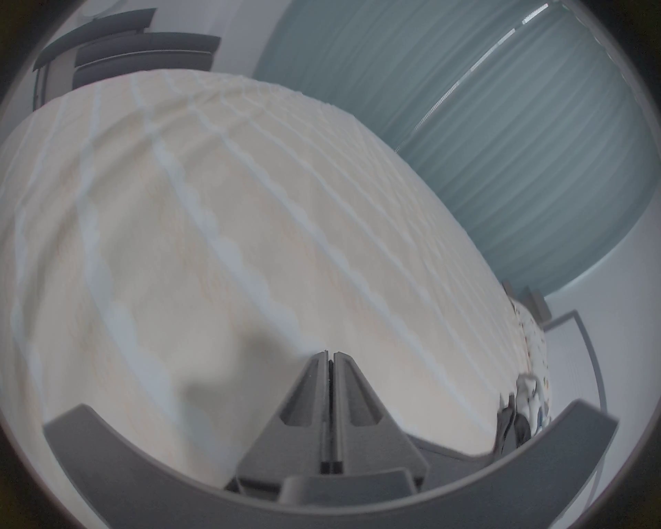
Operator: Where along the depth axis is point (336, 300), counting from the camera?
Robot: 13.9 cm or so.
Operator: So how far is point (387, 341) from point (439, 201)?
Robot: Best guess: 91.4 cm.
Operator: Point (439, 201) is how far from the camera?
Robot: 79.6 cm or so.
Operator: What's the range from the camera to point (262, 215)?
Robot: Somewhere near 14.0 cm.
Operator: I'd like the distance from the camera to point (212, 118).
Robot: It's roughly 16.9 cm from the lens.
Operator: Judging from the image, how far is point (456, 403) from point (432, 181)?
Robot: I'd say 132.9 cm.
